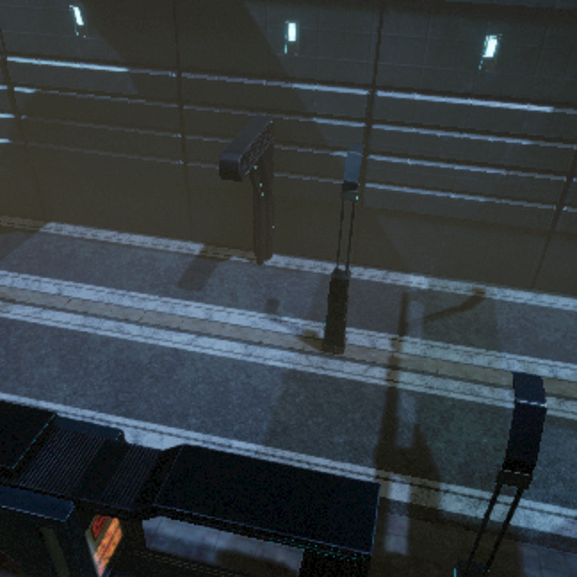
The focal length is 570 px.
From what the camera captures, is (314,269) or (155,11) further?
(314,269)

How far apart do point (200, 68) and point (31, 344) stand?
9.60 m

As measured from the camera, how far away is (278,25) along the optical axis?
649 inches

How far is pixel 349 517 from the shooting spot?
293 inches

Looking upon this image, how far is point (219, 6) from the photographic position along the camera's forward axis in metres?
16.6

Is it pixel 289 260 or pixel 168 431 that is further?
pixel 289 260

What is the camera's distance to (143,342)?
16169mm

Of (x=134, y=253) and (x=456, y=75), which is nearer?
(x=456, y=75)

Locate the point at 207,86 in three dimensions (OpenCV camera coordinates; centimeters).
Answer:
(-249, -615, 1769)

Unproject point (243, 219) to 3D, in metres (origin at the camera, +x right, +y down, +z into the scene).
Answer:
(-1.61, -2.37, 20.18)

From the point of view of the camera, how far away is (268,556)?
10.9 m

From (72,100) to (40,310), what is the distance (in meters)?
7.07

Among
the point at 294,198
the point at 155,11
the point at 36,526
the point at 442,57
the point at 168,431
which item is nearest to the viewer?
the point at 36,526

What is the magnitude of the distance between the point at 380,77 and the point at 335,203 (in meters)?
4.20

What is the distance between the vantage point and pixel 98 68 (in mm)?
18196

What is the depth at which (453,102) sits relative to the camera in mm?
16314

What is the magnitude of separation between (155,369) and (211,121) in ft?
26.6

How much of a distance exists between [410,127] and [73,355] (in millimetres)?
11685

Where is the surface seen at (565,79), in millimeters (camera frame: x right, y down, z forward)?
(7437, -5593, 15547)

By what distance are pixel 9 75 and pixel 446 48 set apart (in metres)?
13.9

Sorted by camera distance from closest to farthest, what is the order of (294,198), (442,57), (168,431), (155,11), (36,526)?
(36,526) → (168,431) → (442,57) → (155,11) → (294,198)

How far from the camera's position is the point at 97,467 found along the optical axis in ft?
27.2

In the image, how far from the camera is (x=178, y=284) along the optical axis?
1873 centimetres
